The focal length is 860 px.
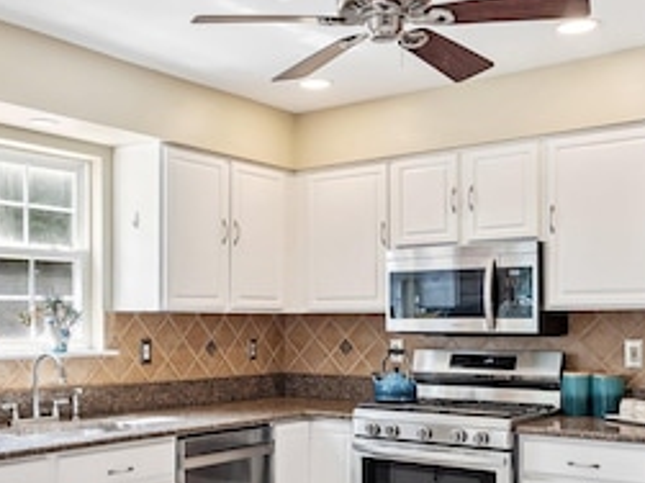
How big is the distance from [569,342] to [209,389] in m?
1.84

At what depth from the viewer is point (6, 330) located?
12.1ft

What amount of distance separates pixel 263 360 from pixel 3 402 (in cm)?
174

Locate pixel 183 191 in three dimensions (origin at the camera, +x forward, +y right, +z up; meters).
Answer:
(4.09, -0.66, 0.23)

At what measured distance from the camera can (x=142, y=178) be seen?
4070mm

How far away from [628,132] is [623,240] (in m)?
0.45

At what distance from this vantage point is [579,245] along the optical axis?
12.5 ft

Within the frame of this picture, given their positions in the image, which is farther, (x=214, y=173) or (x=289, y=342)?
(x=289, y=342)

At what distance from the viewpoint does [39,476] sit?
2886 mm

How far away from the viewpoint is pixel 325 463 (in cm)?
410

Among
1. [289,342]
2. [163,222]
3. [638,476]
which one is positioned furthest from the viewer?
[289,342]

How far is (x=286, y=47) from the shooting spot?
365 cm

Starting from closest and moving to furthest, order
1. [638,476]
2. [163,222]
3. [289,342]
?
[638,476] < [163,222] < [289,342]

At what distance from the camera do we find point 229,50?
12.1 feet

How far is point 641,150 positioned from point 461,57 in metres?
1.24

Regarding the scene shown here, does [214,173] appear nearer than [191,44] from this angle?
No

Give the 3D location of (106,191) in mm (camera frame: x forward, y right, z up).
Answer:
(4174, -1049, 234)

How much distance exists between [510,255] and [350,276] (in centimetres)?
87

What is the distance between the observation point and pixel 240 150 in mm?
4416

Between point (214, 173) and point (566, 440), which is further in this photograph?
point (214, 173)

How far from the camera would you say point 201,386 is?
4503 millimetres

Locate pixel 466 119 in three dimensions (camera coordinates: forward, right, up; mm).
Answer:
(4189, 666, 558)

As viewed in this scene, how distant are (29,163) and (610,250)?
2564mm
